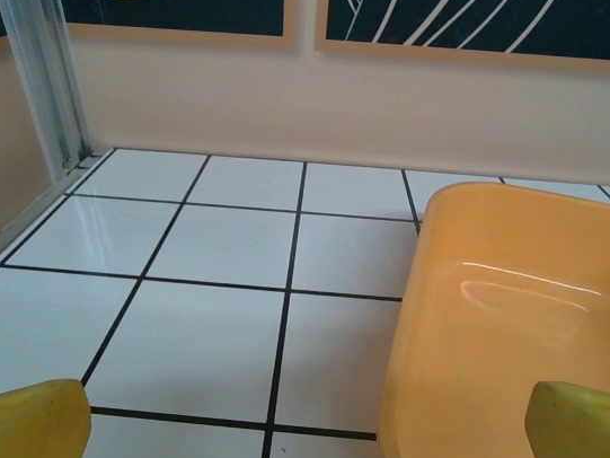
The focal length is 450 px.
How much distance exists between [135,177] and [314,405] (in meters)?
0.29

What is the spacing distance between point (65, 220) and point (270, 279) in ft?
0.58

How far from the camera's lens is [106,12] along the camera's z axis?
43.2cm

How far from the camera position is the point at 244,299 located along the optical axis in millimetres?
287

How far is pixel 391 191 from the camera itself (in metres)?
0.42

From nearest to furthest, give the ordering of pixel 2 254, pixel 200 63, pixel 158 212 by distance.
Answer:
pixel 2 254, pixel 158 212, pixel 200 63

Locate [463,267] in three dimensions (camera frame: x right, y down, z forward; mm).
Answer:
(112, 27, 314)

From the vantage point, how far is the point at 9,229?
33.6 centimetres

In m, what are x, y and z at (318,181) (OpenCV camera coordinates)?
(0.013, -0.046, 0.429)

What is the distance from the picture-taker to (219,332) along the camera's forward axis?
0.26 metres

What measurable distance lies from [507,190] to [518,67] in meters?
0.21

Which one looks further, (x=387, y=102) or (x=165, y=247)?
(x=387, y=102)

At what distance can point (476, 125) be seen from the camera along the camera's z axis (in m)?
0.47

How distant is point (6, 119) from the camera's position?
39.8 centimetres

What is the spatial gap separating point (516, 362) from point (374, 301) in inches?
3.52

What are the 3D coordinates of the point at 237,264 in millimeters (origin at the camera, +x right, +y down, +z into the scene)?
(-48, 25, 315)

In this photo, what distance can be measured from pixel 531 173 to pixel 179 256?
0.39m

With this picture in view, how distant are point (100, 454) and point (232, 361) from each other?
76 mm

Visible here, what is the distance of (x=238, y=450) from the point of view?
20.1 cm

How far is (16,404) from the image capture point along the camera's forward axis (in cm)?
7.7

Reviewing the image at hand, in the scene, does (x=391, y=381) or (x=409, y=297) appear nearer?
(x=391, y=381)

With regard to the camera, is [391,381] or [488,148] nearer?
[391,381]

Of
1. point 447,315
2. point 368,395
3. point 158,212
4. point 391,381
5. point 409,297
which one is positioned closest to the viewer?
point 391,381
